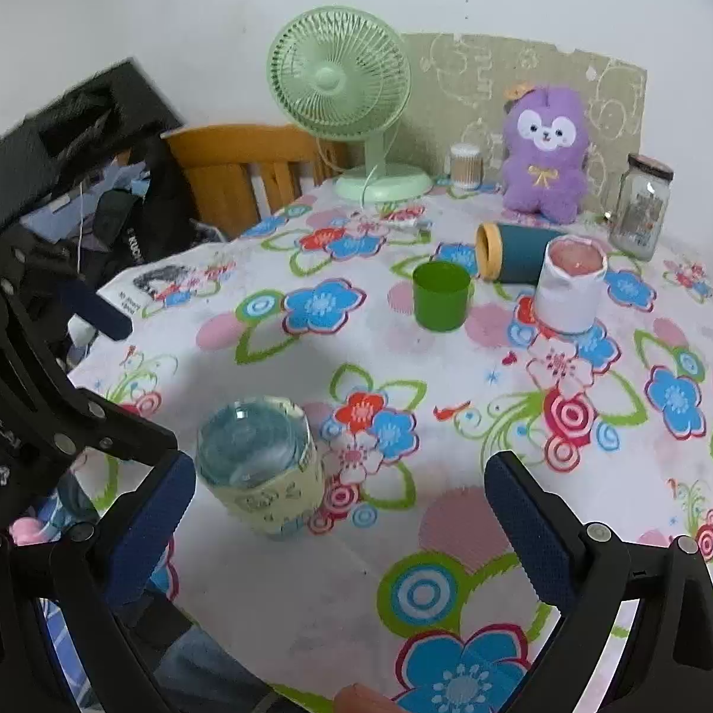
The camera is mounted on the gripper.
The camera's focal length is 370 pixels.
### Tell me how wide the green cup at (441, 283) is. (in centimetres)
about 4.8 cm

### How far would I have to move to get from the white-wrapped cup at (570, 288) to the green fan at (339, 72) in a straight line? (in centimetres)
about 39.1 cm

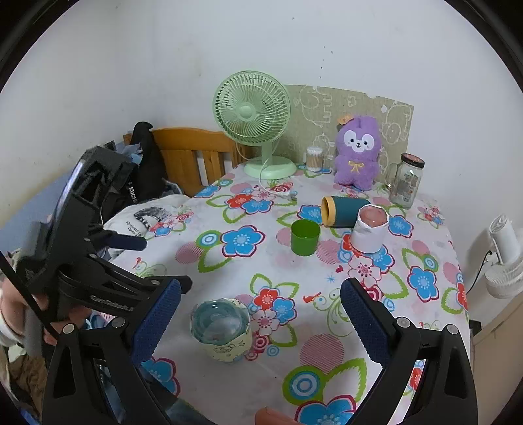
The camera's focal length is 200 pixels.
### How far would I have to move to get from the green fan at (251, 107) to the purple plush toy at (358, 142) in a straight line? (in centimetres)
about 31.1 cm

